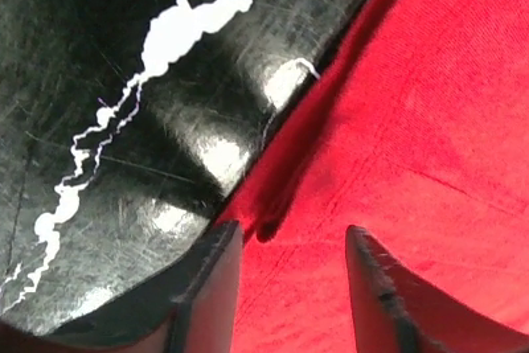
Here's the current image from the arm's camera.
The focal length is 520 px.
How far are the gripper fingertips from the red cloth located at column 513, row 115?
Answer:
0.090 meters.
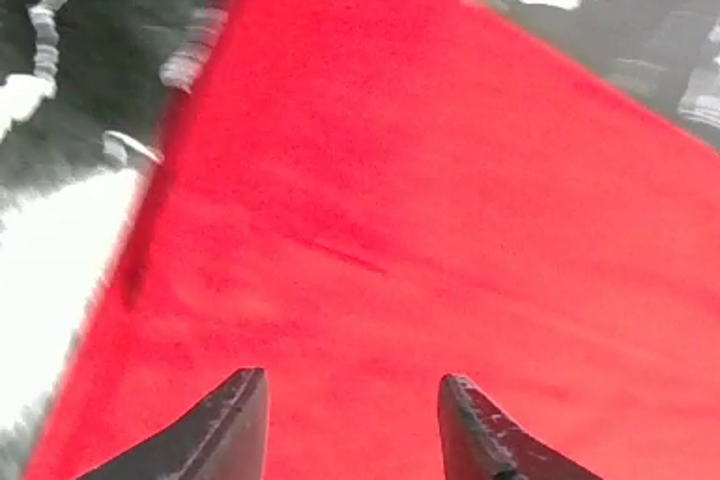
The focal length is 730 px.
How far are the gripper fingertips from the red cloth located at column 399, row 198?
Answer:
0.106 meters.
